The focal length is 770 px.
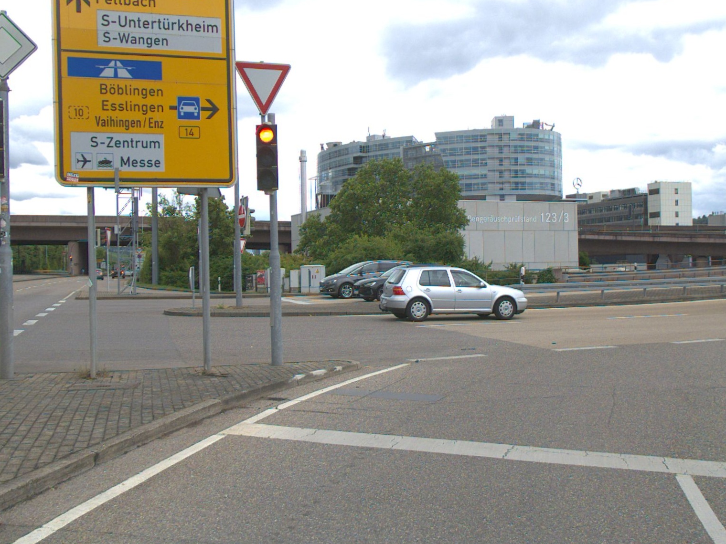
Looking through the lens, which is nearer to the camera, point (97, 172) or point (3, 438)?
point (3, 438)

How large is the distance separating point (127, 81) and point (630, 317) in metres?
16.5

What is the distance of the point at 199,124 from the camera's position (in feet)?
33.3

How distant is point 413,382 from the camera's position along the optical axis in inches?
395

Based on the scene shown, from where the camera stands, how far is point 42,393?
28.3 feet

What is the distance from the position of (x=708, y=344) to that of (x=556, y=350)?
3315mm

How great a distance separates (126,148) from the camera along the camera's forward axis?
388 inches

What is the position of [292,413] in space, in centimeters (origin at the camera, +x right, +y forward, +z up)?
(-72, 786, -137)

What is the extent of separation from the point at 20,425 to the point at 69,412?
67 centimetres

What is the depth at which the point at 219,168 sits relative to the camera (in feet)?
33.3

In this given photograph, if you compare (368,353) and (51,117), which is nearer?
(51,117)

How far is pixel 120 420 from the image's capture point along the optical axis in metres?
6.84

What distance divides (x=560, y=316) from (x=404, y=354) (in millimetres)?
10186

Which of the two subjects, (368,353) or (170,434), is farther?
(368,353)

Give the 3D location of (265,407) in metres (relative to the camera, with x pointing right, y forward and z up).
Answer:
(-1.03, 8.22, -1.38)

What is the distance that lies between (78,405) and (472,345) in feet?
28.5

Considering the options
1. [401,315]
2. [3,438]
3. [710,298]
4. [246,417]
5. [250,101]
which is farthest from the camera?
[710,298]

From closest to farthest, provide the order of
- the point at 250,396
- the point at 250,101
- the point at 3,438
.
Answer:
the point at 3,438, the point at 250,396, the point at 250,101

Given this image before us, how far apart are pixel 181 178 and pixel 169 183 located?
0.54ft

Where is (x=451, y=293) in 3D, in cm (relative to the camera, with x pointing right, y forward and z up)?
(240, 2098, -55)

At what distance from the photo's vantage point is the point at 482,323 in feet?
65.5

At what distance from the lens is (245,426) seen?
7167 mm

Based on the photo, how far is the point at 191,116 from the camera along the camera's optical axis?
1009 cm
